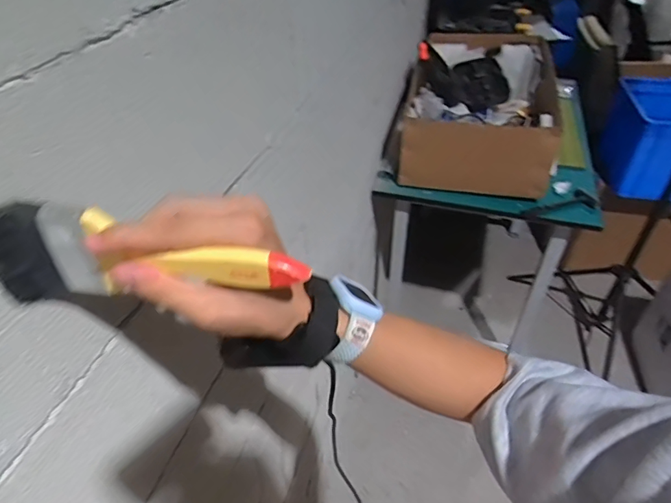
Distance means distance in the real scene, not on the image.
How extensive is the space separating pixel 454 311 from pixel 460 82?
2.983 ft

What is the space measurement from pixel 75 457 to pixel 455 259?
185.4 centimetres

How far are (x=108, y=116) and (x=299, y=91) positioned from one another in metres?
0.36

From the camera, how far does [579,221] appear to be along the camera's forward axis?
1.20 m

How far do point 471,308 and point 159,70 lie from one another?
1.77 m

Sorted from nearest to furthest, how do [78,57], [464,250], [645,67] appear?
[78,57] < [645,67] < [464,250]

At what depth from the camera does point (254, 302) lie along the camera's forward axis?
0.28 m

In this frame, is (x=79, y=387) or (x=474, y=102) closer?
(x=79, y=387)

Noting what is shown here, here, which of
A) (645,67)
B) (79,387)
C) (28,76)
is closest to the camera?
(28,76)

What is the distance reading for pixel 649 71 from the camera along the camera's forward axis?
1.66 meters

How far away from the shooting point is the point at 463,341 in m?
0.40

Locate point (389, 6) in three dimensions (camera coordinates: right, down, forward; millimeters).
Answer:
(131, -591, 1143)

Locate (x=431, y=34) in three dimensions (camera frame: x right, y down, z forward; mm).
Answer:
(333, -756, 1650)

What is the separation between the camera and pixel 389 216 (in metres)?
1.40

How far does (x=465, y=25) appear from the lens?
5.508 feet

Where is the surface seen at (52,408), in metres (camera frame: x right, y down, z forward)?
(-0.198, 0.110, 0.322)

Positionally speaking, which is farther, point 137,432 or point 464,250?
point 464,250

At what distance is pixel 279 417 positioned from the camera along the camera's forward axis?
996 millimetres

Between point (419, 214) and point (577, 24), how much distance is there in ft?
2.83

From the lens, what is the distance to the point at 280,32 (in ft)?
1.85

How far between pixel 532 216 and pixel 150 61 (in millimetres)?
1098

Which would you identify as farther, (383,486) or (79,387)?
(383,486)

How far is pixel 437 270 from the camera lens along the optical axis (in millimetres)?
2044
